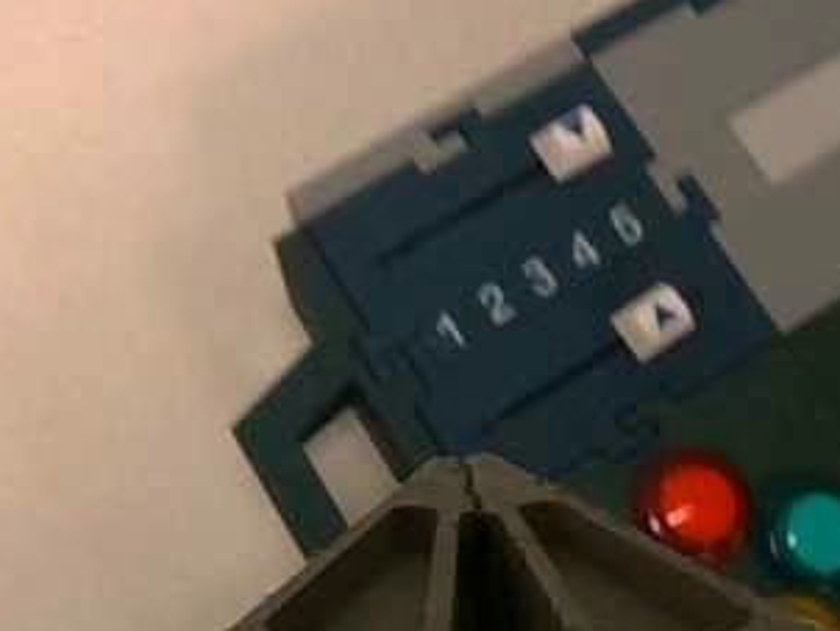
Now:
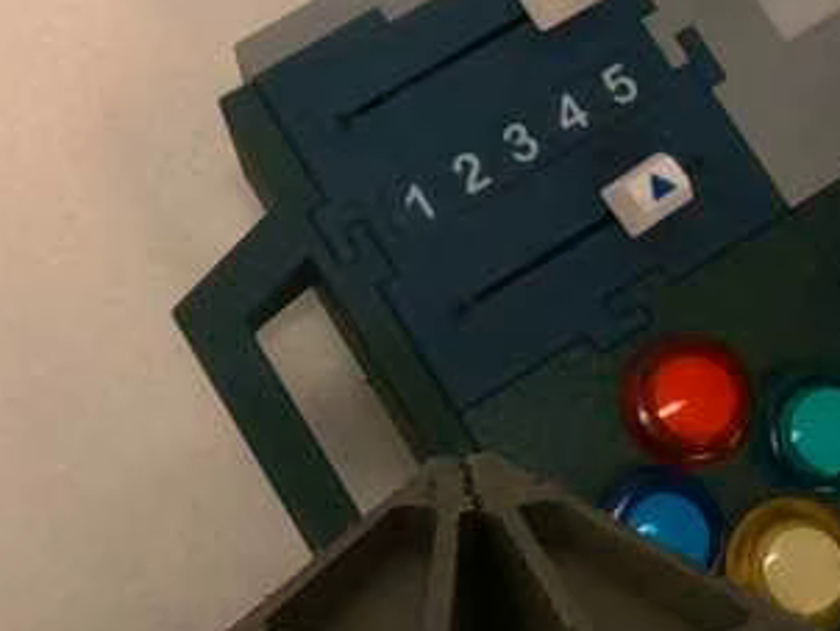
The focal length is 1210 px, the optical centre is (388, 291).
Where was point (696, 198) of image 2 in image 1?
[696, 325]
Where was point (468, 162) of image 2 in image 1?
[493, 295]
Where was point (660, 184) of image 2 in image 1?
[663, 313]
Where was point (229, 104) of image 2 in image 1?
[281, 245]
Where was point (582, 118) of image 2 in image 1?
[594, 254]
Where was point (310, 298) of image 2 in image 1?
[350, 416]
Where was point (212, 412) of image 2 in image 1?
[261, 522]
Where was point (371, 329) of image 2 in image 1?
[407, 443]
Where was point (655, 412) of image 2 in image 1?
[664, 518]
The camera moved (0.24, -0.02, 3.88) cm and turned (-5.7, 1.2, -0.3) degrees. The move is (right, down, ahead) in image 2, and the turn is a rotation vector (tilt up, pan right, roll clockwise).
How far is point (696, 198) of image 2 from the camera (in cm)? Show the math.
Match in image 1: (696, 325)
Lens distortion: small
Without the rotation = (696, 325) rotated by (5.7, -1.2, 0.3) degrees = (670, 206)
Parallax in x = 670 - 696 = -26 px
Pixels from centre = 670 - 388 = 282 px
Depth = (focal length * move right - pixels from centre * move ahead) / parallax = (1210 * 0.24 - 282 * 3.88) / (-26) = (290.4 - 1094.16) / (-26) = -803.76 / (-26) = 30.9 cm
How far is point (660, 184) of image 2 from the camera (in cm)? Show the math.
Match in image 1: (663, 313)
Lens distortion: small
Without the rotation = (663, 313) rotated by (5.7, -1.2, 0.3) degrees = (637, 194)
Parallax in x = 637 - 660 = -23 px
Pixels from centre = 637 - 388 = 249 px
Depth = (focal length * move right - pixels from centre * move ahead) / parallax = (1210 * 0.24 - 249 * 3.88) / (-23) = (290.4 - 966.12) / (-23) = -675.72 / (-23) = 29.4 cm
